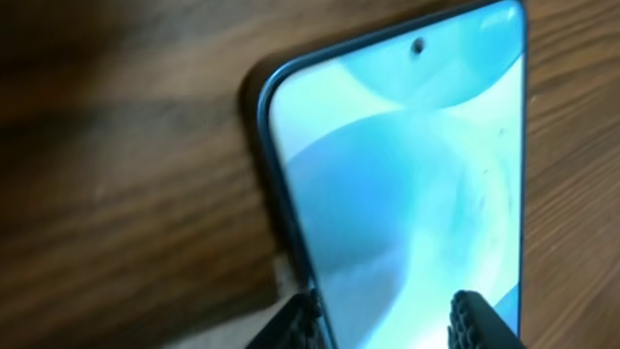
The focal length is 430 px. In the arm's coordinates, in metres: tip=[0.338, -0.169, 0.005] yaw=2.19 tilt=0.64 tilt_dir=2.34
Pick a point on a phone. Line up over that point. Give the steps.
Phone: pixel (385, 111)
Going straight down, the gripper lands at: (345, 294)
Error right in the picture ≈ 0.010 m
Error up in the picture ≈ 0.043 m
Picture right, in the arm's axes = (cos(yaw), sin(yaw)) = (cos(2.19), sin(2.19)) = (-0.580, 0.814)
Picture up, in the arm's axes = (-sin(yaw), cos(yaw)) = (-0.814, -0.580)
Move = error right × picture right + error up × picture up = 0.010 × (-0.580, 0.814) + 0.043 × (-0.814, -0.580) = (-0.041, -0.017) m
Goal = tip + move = (0.338, -0.169) + (-0.041, -0.017) = (0.297, -0.186) m
Distance to move = √((-0.041)² + (-0.017)²) = 0.044 m
Lined up to begin with (within 0.02 m)? 0.044 ≥ 0.02, so no
